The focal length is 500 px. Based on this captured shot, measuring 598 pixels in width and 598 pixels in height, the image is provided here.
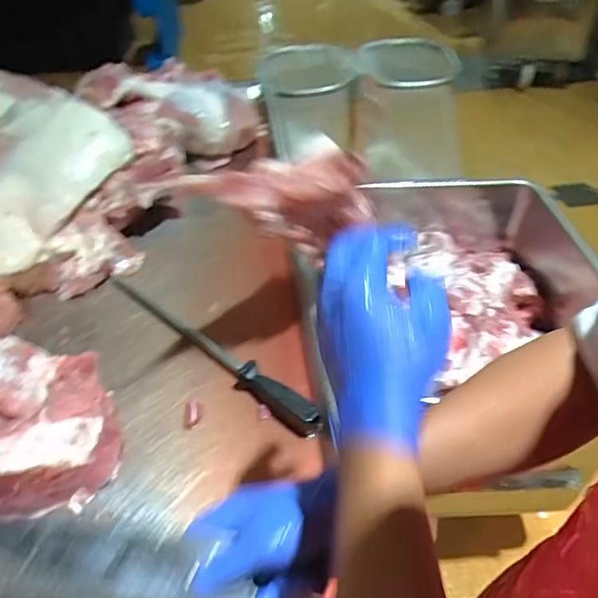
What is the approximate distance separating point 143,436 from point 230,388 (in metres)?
0.120

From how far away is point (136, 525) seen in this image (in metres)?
0.530

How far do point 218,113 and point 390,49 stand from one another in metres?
0.866

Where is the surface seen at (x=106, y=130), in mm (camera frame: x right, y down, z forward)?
(-311, -272, 808)

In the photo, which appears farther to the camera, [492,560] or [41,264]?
[492,560]

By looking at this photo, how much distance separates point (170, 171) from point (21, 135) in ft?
0.764

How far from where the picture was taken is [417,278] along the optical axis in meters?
0.343

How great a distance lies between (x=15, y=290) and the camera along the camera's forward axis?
751mm

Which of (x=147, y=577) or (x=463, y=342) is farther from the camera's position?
(x=463, y=342)

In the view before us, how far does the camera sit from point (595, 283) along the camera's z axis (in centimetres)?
113.8

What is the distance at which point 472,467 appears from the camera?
385 millimetres

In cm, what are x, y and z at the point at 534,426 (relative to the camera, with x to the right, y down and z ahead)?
(17.8, 9.6, 37.9)

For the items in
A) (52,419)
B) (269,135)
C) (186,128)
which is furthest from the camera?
(269,135)

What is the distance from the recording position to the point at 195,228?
86.5cm

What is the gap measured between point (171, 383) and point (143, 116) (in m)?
0.606

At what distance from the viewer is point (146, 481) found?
564 millimetres

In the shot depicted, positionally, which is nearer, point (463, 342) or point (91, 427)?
point (91, 427)

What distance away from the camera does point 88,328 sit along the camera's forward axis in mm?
725

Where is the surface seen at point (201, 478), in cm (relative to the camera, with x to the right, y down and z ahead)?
(-11.1, 20.3, 56.7)

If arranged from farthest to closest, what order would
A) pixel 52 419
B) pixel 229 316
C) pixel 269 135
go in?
pixel 269 135 > pixel 229 316 > pixel 52 419

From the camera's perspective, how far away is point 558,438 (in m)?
0.387

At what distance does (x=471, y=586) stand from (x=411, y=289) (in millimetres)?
1138

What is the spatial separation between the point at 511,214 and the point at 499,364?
3.364 ft
